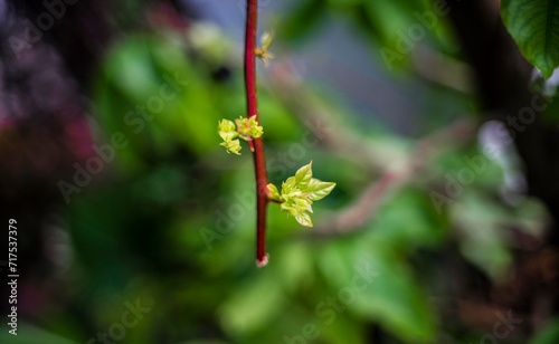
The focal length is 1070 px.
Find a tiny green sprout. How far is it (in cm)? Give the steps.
Location: (301, 193)
Edges: (282, 207), (330, 182)
Apparent span = √((330 - 282)² + (207 - 182)²) = 54 px
Real span ≈ 1.8 cm
Distance from the camera = focal length · real span / apparent span = 1070 · 1.8 / 54 = 35.7 cm
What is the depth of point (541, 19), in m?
0.370
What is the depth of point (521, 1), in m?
0.367
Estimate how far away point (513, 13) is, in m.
0.368
